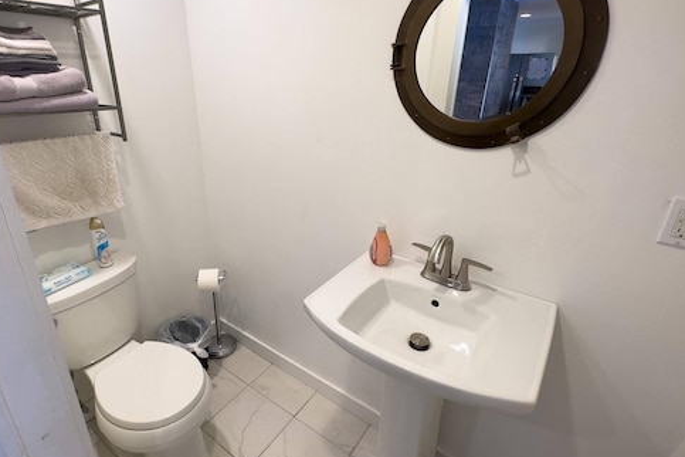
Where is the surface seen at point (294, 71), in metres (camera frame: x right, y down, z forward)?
(-0.19, -0.57, 1.32)

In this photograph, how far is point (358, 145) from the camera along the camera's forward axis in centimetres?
127

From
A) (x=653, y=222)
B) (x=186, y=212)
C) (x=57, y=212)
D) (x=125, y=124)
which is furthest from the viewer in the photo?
(x=186, y=212)

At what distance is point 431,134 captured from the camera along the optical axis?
112 cm

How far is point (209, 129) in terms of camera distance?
1.65 metres

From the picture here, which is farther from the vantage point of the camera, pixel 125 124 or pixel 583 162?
pixel 125 124

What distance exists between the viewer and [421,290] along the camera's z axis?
3.78 ft

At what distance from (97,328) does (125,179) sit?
623 mm

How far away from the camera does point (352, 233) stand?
4.57ft

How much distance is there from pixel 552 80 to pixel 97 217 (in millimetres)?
1582

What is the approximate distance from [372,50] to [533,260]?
0.79m

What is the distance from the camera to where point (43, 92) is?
1.02 m

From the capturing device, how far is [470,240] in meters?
1.16

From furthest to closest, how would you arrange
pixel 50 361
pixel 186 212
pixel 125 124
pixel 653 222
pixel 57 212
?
pixel 186 212, pixel 125 124, pixel 57 212, pixel 653 222, pixel 50 361

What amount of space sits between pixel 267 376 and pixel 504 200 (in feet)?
4.64

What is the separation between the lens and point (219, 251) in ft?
6.23

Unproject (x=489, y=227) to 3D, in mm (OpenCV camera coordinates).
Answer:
(425, 0, 1117)

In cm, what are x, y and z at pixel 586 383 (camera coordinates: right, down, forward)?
(68, 44, 110)

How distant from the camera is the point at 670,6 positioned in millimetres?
823

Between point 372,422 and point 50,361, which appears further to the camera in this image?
point 372,422

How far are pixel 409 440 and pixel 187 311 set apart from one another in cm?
134

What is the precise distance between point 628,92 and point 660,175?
197 millimetres

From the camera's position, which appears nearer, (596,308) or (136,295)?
(596,308)
